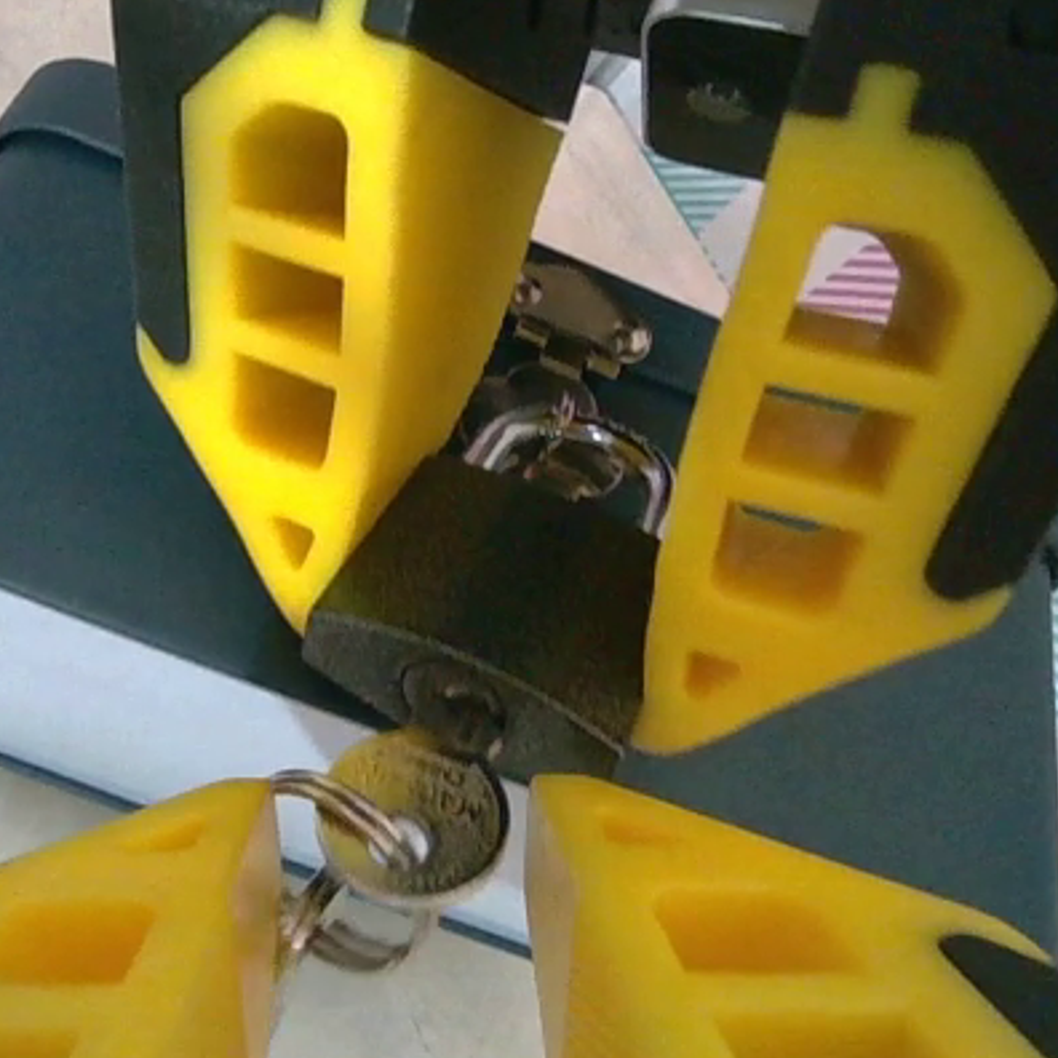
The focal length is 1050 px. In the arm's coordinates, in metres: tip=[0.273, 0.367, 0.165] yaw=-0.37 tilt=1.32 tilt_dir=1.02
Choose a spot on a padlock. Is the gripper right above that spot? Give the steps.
Padlock: at (479, 581)
Spot straight below the gripper: (377, 851)
Gap right in the picture ≈ 0.001 m
Gap up in the picture ≈ 0.021 m
Picture right, in the arm's axes = (cos(yaw), sin(yaw)) = (cos(-0.37), sin(-0.37)) = (0.932, -0.362)
Picture up, in the arm's axes = (-sin(yaw), cos(yaw)) = (0.362, 0.932)
Move = gap right × picture right + gap up × picture up = 0.001 × (0.932, -0.362) + 0.021 × (0.362, 0.932) = (0.009, 0.019) m
Goal = tip + move = (0.273, 0.367) + (0.009, 0.019) = (0.282, 0.386) m
Length of the move = √(0.009² + 0.019²) = 0.021 m
Lined up (within 0.02 m)? 0.021 ≥ 0.02, so no
